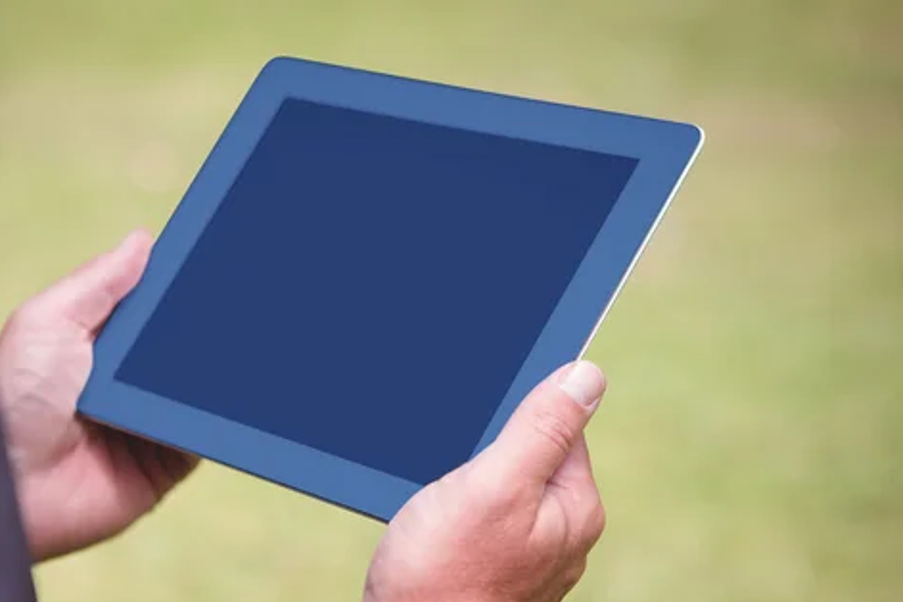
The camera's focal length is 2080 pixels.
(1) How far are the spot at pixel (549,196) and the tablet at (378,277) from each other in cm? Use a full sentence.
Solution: The estimated distance from the tablet at (378,277) to the spot at pixel (549,196) is 7.8cm.
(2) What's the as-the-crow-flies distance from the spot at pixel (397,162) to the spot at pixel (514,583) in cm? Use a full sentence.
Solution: The estimated distance from the spot at pixel (514,583) to the spot at pixel (397,162) is 19.1cm.
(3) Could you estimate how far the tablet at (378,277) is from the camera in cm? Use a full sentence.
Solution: The tablet at (378,277) has a depth from the camera of 84.9cm.
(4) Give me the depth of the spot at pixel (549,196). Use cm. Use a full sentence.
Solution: The spot at pixel (549,196) lies at roughly 82.4cm from the camera.
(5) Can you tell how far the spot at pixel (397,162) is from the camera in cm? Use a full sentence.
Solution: In this image, the depth of the spot at pixel (397,162) is roughly 87.0cm.
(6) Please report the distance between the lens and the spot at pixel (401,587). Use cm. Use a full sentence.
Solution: The estimated depth of the spot at pixel (401,587) from the camera is 76.8cm.
